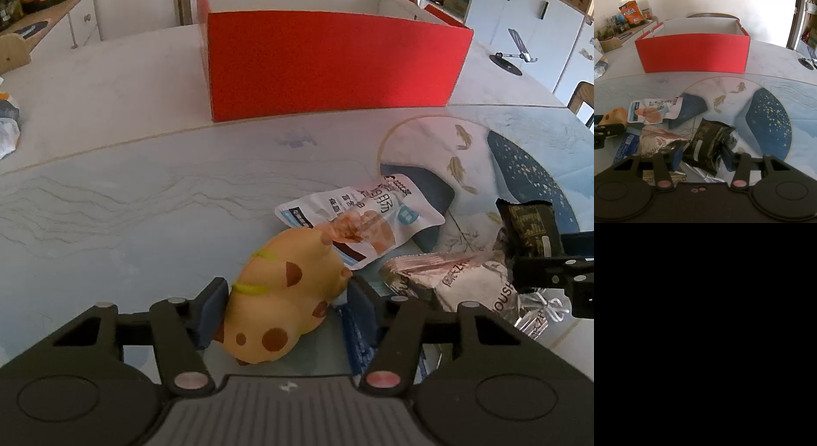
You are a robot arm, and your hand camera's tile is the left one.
Prompt: For my lab report, what is the width of the spotted yellow toy pig at (282, 300)?
Response: 0.046 m

Prompt: Okay, the spotted yellow toy pig at (282, 300) versus the white sausage pouch at (361, 221): which one's closer to the camera?
Response: The spotted yellow toy pig

